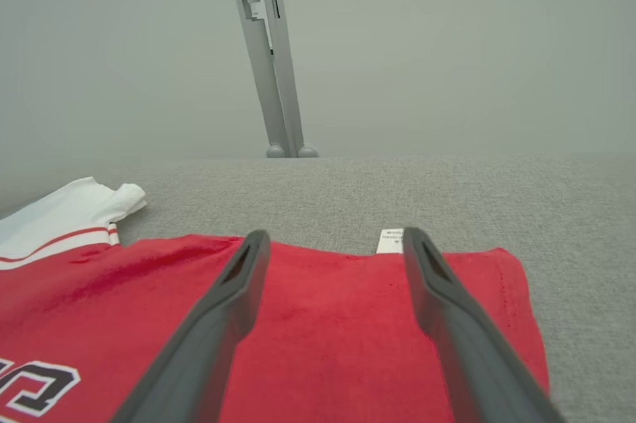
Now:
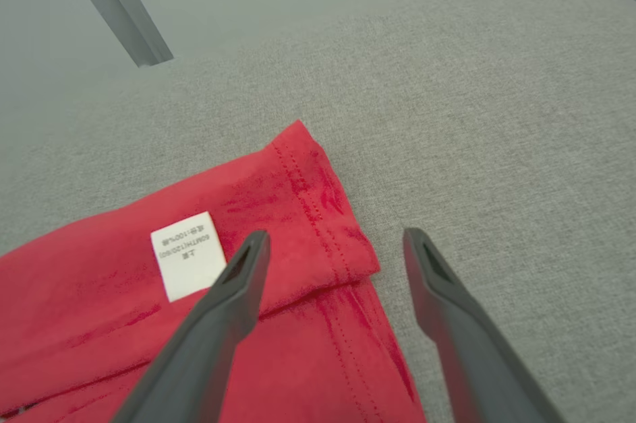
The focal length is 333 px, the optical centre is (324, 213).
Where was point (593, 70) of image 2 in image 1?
out of view
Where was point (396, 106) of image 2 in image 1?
[614, 296]
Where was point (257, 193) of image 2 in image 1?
hidden
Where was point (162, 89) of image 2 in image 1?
[323, 189]
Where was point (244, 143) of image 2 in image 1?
hidden
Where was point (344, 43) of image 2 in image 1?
[528, 197]
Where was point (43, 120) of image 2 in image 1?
[200, 183]
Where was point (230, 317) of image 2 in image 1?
on the gripper
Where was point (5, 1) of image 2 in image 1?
[186, 67]
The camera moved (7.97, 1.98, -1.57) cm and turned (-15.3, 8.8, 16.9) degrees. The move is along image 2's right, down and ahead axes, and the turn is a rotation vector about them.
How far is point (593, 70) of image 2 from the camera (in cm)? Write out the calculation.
Match in image 1: out of view, so can't triangulate
Depth ≈ 20.2 cm
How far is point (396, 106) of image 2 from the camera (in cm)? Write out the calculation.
Match in image 1: (614, 296)
Lens distortion: too large to triangulate
Depth ≈ 21.0 cm
